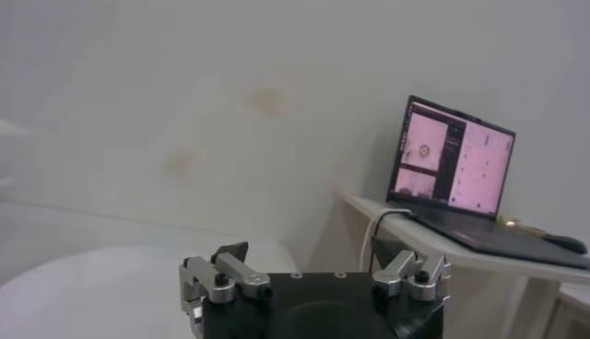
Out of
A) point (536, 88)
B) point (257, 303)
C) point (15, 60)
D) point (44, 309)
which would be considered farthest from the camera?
point (536, 88)

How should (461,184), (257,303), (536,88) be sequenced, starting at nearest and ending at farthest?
(257,303), (461,184), (536,88)

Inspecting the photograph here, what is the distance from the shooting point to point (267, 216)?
0.729m

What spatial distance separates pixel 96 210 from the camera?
62.7cm

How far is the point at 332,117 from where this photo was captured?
72.7cm

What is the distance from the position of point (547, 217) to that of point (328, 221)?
0.739m

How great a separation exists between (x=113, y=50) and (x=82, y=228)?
1.136 feet

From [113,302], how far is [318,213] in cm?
48.0

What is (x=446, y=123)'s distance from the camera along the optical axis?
73.4cm

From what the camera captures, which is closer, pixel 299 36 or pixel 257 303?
pixel 257 303

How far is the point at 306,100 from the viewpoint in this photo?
703mm

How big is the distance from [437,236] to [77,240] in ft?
1.992

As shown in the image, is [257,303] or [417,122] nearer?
[257,303]

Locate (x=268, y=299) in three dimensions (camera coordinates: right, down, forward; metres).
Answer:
(-0.014, 0.060, 0.146)

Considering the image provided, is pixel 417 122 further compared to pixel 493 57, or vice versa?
pixel 493 57

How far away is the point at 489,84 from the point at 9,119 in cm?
109.4

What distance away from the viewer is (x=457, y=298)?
886 mm

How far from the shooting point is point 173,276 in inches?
18.19

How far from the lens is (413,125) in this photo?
0.703m

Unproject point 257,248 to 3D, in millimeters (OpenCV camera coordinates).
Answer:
(-91, 168, 682)

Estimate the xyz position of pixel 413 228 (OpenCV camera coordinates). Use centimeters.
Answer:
(19.9, 9.6, 52.6)

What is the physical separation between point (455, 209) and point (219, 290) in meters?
0.761

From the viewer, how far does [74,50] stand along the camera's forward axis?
23.01 inches
